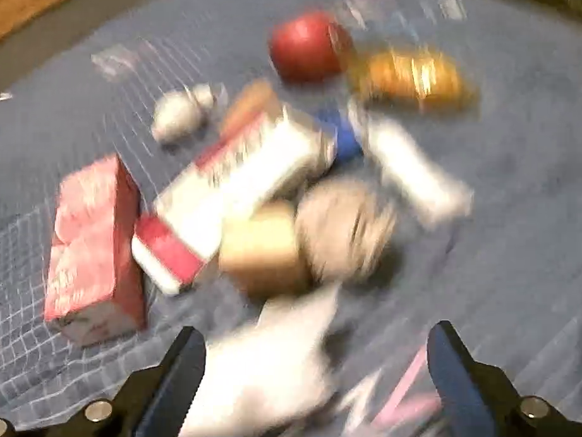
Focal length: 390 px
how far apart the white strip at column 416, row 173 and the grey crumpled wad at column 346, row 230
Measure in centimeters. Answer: 7.5
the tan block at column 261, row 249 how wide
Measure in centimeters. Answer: 4.2
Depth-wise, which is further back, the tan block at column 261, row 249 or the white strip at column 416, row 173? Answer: white strip
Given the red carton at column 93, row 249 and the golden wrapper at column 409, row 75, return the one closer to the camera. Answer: red carton
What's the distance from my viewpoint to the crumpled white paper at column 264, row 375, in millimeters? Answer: 162
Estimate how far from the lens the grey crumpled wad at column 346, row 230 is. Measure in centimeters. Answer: 19.9
